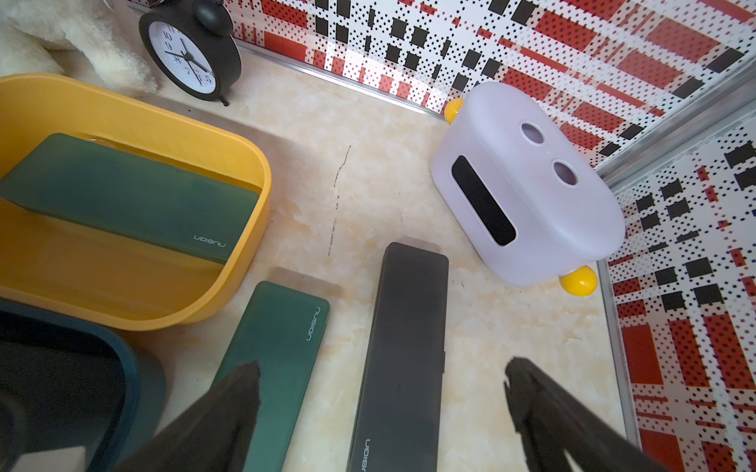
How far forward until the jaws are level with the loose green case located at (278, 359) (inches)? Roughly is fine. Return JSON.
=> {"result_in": 4}
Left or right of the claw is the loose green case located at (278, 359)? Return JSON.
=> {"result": "left"}
